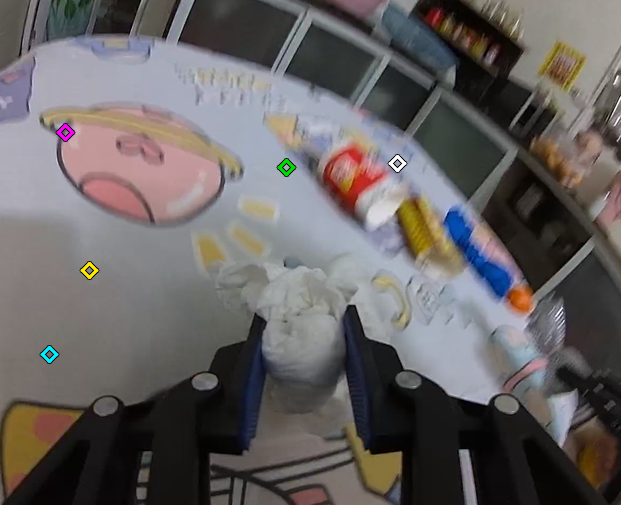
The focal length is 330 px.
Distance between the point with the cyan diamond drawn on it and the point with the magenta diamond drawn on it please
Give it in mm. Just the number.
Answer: 183
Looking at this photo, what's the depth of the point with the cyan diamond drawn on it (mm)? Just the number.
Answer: 111
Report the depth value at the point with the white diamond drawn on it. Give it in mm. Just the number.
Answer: 574
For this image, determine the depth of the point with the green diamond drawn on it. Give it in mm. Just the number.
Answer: 346
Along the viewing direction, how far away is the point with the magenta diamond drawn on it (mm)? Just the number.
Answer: 196
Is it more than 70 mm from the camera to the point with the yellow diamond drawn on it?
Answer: yes
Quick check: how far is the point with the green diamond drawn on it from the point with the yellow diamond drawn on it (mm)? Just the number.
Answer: 240
